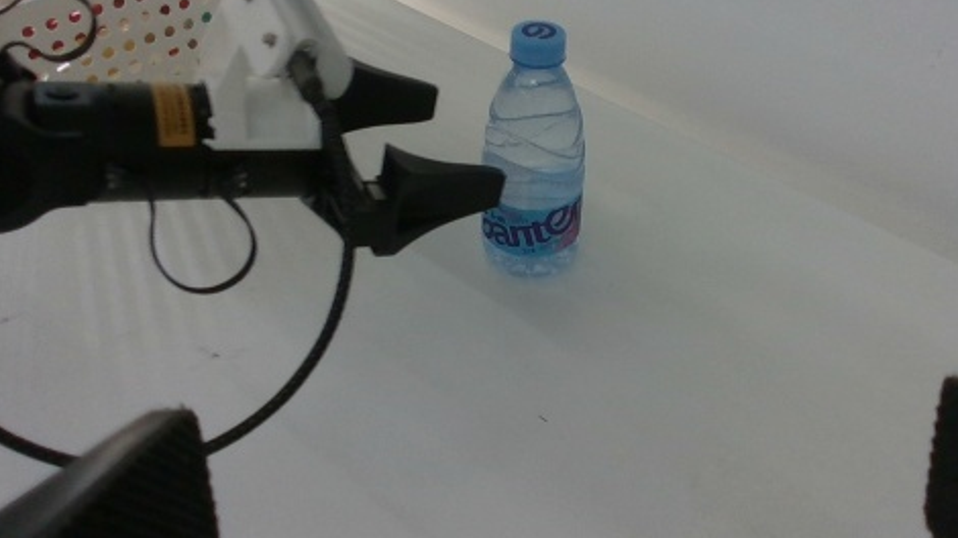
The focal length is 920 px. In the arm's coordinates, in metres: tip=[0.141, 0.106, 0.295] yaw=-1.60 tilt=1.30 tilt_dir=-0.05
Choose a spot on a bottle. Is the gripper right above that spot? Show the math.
Bottle: pixel (535, 117)
Going straight down, the gripper lands: below the image
Offset right in the image ≈ 0.004 m
Offset up in the image ≈ 0.405 m
Image right, in the arm's axes = (cos(yaw), sin(yaw)) = (cos(-1.60), sin(-1.60)) = (-0.029, -1.000)
Image up, in the arm's axes = (-sin(yaw), cos(yaw)) = (1.000, -0.029)
Move = offset right * image right + offset up * image up = 0.004 * (-0.029, -1.000) + 0.405 * (1.000, -0.029) = (0.405, -0.016) m
New position = tip + move = (0.141, 0.106) + (0.405, -0.016) = (0.546, 0.090) m
Distance to move = sqrt(0.405^2 + (-0.016)^2) = 0.405 m
Lined up (within 0.02 m)? 0.405 >= 0.02, so no
